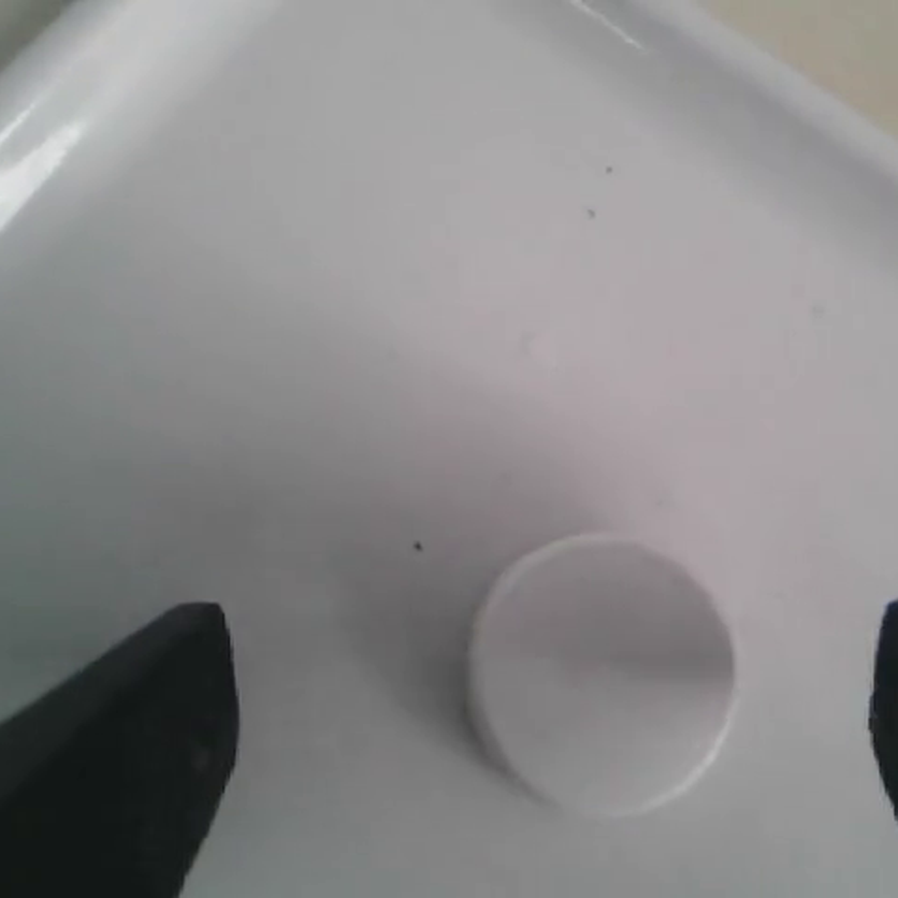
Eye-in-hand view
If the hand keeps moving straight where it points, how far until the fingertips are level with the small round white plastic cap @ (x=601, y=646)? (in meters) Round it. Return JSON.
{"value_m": 0.02}
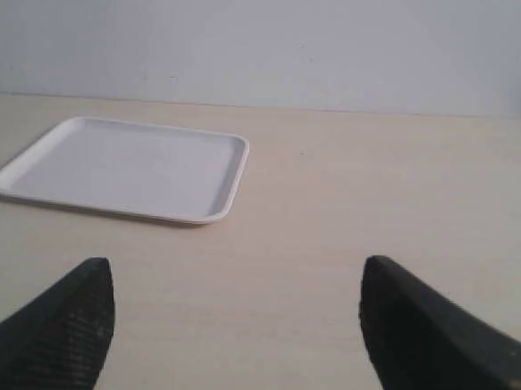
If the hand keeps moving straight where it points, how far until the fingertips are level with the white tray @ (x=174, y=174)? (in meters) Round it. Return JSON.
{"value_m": 0.38}
